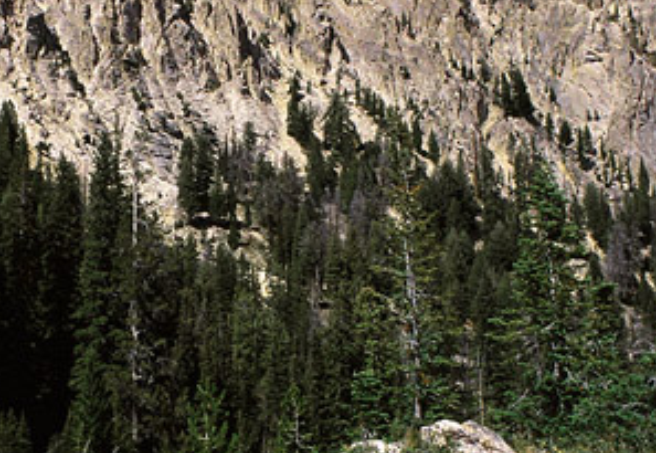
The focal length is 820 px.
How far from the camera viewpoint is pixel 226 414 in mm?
50696

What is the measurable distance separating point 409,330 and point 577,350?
7177 mm

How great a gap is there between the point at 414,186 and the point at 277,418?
30415 mm

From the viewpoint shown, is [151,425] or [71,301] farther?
[71,301]

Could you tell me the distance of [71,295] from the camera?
60187 mm

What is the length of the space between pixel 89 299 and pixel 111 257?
3.01 metres

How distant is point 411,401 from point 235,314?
4754cm

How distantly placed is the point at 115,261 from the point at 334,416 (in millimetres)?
16221

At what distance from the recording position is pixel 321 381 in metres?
52.1

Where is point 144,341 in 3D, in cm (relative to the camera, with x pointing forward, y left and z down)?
(4754, 1106, 690)

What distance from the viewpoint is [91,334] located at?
4538 centimetres

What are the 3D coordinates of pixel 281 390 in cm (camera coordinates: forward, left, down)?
(6003, 361, 1221)

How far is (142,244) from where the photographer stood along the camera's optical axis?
54.0 meters

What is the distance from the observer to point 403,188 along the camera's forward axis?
2971cm

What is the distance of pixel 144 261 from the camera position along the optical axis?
163ft

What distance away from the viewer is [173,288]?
225 feet

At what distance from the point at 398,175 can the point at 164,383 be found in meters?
23.4

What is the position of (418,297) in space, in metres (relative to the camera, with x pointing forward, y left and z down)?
(29.87, -3.14, 2.60)

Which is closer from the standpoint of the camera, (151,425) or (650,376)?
(650,376)

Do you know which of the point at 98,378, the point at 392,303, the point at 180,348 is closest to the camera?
the point at 392,303

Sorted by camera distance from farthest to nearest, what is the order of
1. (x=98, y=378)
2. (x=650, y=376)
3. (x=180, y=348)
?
(x=180, y=348), (x=98, y=378), (x=650, y=376)

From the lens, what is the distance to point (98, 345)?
44.9m

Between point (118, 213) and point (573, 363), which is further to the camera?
point (118, 213)
